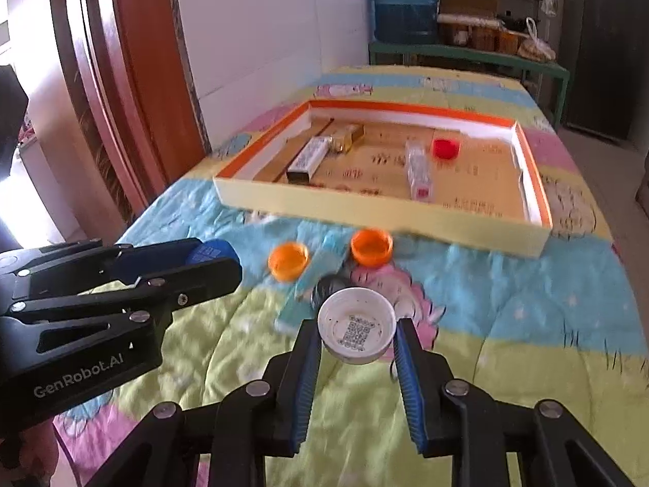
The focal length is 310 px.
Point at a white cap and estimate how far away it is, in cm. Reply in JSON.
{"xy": [357, 325], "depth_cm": 12.0}
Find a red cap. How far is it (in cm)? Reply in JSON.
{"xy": [445, 148], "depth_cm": 34.1}
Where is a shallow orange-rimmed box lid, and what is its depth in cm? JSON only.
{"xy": [383, 207], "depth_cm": 23.7}
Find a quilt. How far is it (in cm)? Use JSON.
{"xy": [541, 299], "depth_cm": 19.7}
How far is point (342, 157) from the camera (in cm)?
34.2
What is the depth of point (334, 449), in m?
0.14
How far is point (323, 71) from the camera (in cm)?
71.8
